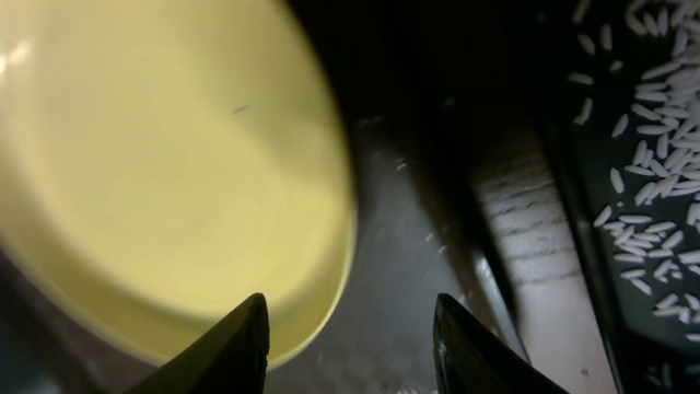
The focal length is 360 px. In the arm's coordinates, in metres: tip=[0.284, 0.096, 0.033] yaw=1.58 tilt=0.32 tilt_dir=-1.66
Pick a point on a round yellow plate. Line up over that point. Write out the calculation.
Round yellow plate: at (178, 203)
Where the gripper would land: (383, 246)
Error right in the image ≈ -0.090 m
Error up in the image ≈ 0.006 m
Image right, in the arm's axes = (cos(yaw), sin(yaw)) = (cos(1.58), sin(1.58)) = (-0.009, 1.000)
Image up, in the arm's axes = (-sin(yaw), cos(yaw)) = (-1.000, -0.009)
Move = error right * image right + error up * image up = -0.090 * (-0.009, 1.000) + 0.006 * (-1.000, -0.009) = (-0.005, -0.090) m
Goal = tip + move = (0.284, 0.096) + (-0.005, -0.090) = (0.279, 0.006) m
Length of the move = sqrt((-0.005)^2 + (-0.090)^2) = 0.090 m
Lined up before the move (within 0.02 m)? 0.090 >= 0.02, so no
